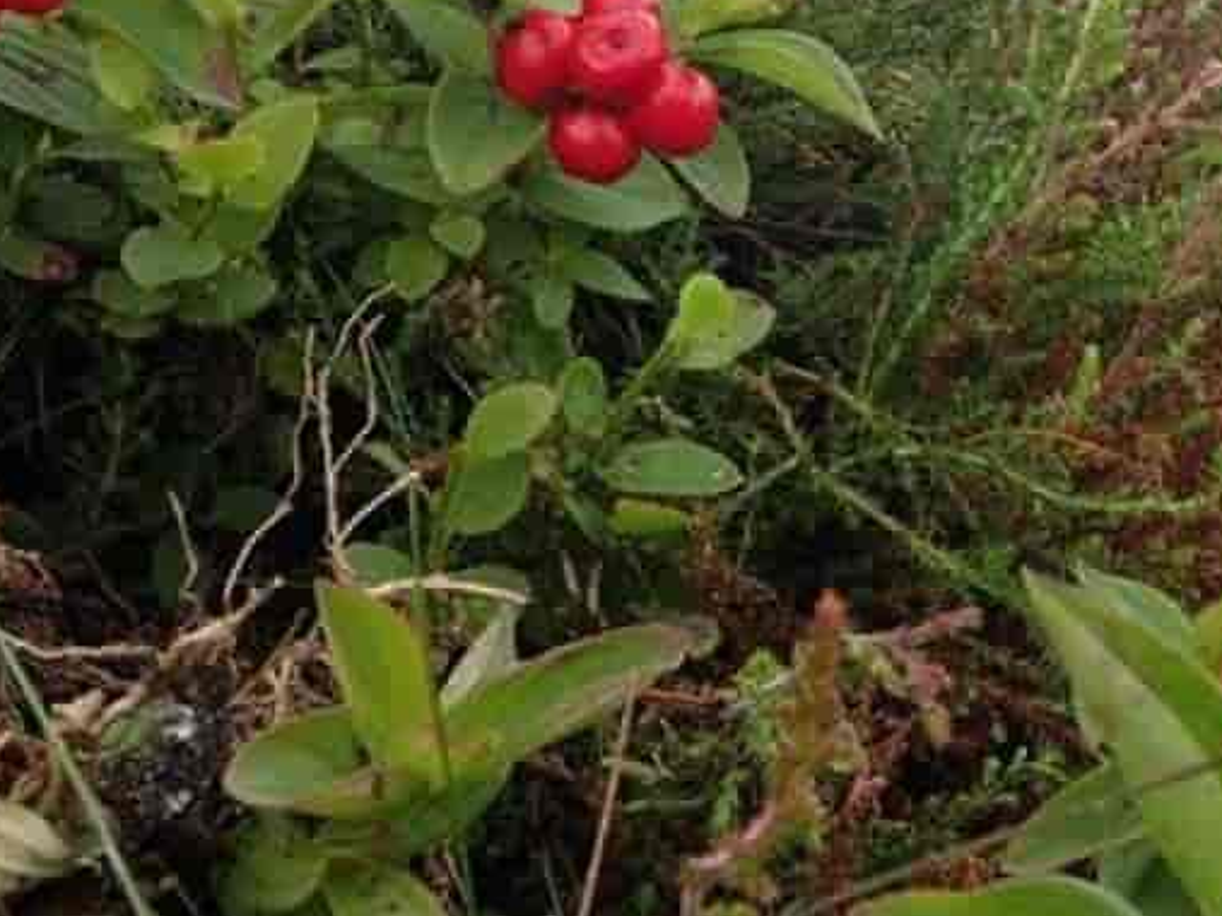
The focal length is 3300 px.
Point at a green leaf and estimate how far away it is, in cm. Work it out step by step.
Pixel: (570, 690)
Opposite edges: (454, 743), (707, 623)
Size in the image = √((707 − 454)² + (743 − 623)²) = 280 px
Physical size ≈ 2.8 cm
Distance from the camera = focal length × physical size ÷ size in the image = 3300 × 2.8 ÷ 280 = 33.0 cm
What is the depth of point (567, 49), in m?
0.356
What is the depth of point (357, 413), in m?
0.371
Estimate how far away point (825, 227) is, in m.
0.396
